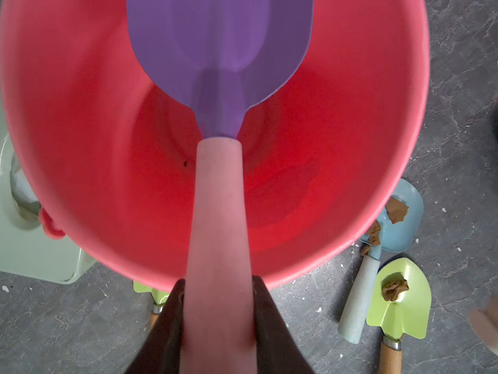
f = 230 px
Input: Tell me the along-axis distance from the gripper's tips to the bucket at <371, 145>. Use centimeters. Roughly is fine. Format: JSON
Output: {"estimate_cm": 6}
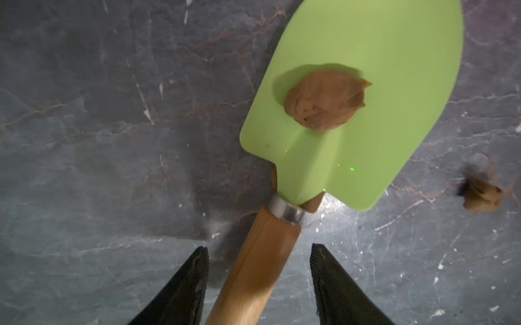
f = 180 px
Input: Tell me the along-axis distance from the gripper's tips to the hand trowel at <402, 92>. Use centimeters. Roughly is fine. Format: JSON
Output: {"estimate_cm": 2}
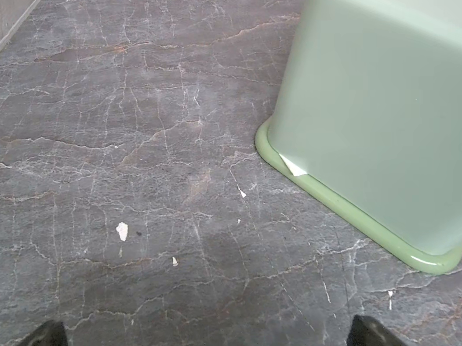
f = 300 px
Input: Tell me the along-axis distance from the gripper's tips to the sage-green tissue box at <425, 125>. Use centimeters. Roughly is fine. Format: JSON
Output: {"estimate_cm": 4}
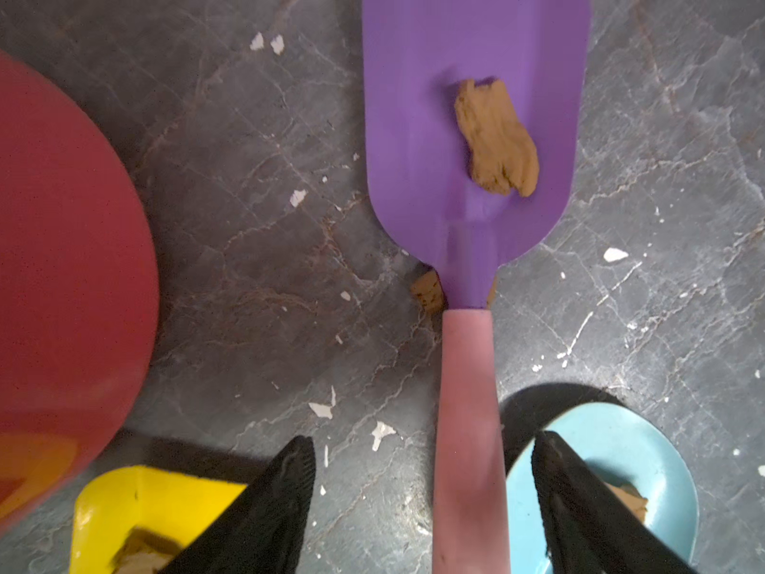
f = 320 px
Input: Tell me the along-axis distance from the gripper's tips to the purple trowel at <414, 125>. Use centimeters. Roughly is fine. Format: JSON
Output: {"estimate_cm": 6}
